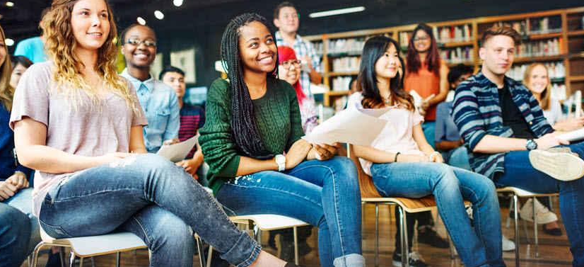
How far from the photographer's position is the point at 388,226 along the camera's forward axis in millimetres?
3369

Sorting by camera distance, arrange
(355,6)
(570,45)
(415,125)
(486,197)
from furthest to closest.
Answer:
(355,6)
(570,45)
(415,125)
(486,197)

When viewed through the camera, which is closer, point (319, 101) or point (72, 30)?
point (72, 30)

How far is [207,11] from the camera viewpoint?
8.54m

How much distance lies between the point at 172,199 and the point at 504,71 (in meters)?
1.80

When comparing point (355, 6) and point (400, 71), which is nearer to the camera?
point (400, 71)

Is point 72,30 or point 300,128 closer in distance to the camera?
point 72,30

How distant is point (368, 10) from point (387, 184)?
688 cm

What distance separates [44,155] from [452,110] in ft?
5.98

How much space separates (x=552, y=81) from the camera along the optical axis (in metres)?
6.24

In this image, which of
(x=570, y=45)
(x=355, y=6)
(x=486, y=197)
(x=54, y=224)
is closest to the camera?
(x=54, y=224)

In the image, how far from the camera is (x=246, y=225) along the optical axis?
163 cm

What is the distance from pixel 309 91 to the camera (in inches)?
127

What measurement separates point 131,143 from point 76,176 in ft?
1.25

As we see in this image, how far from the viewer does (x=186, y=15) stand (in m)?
8.43

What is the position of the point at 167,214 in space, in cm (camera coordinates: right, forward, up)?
(-35, 119, -23)

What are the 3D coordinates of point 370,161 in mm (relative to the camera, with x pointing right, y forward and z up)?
(370, 2010, -134)

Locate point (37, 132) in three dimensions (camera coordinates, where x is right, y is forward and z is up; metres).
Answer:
(-0.73, 1.22, 0.00)

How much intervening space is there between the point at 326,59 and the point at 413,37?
3602mm

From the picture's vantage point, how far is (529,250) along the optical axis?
8.00 ft

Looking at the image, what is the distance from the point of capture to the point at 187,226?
1.19 m

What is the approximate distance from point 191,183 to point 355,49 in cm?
624

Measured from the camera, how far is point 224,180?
1572 millimetres
